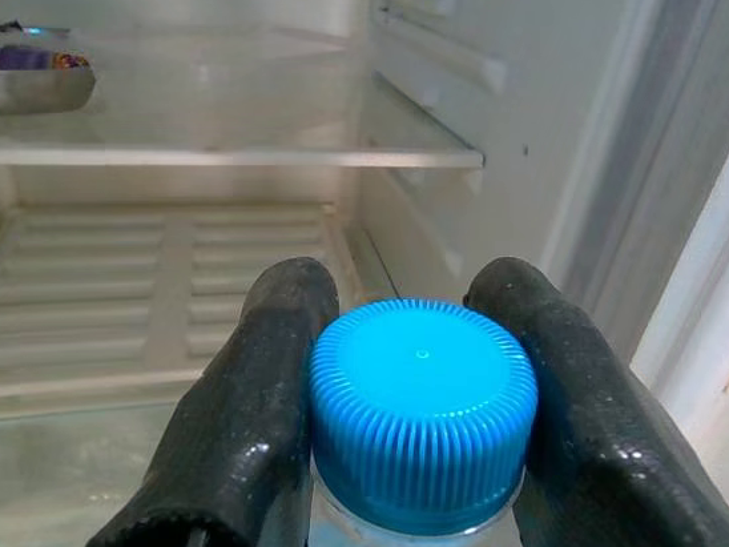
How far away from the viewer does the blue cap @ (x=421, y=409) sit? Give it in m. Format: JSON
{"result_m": 0.064}
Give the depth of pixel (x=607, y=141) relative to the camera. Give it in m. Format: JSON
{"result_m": 0.234}
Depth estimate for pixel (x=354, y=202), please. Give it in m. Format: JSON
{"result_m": 0.606}
